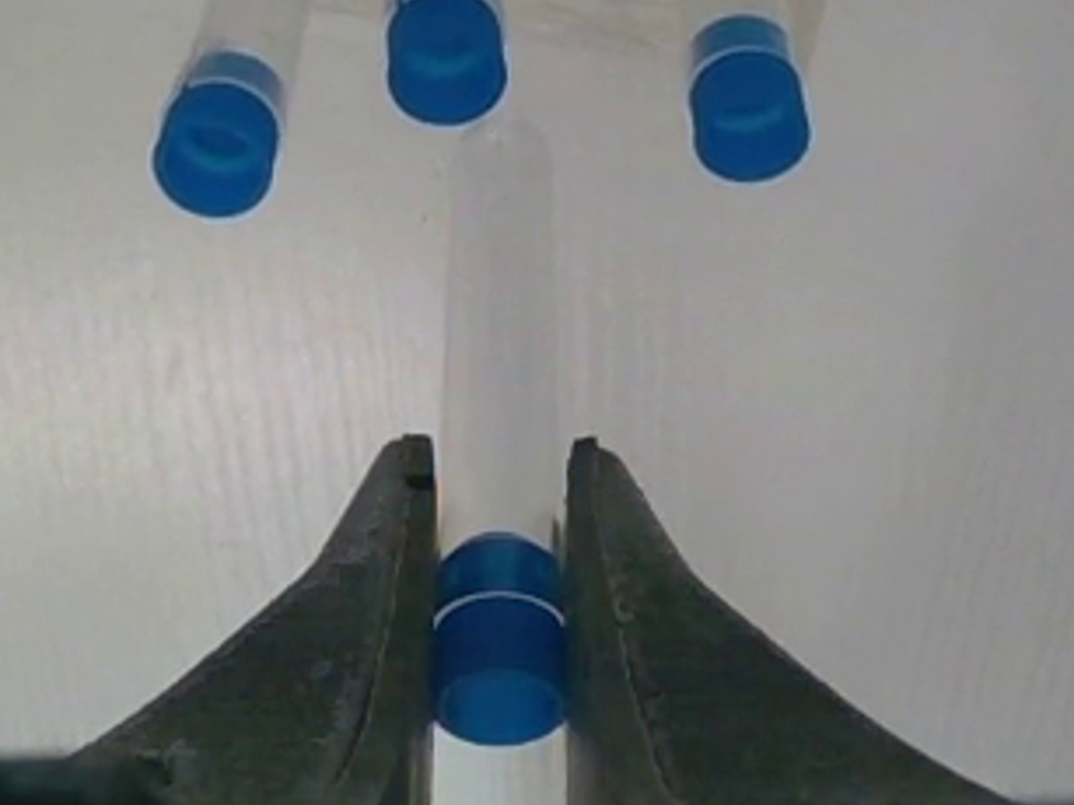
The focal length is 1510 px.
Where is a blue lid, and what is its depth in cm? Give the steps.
Location: (743, 92)
Edges: (750, 19), (750, 180)
Size in the image = 180 - 19 = 161 px
Physical size ≈ 1.8 cm
Distance from the camera = focal length · physical size / size in the image = 1510 · 1.8 / 161 = 16.9 cm
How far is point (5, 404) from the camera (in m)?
0.271
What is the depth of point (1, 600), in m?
0.291
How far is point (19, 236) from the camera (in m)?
0.256
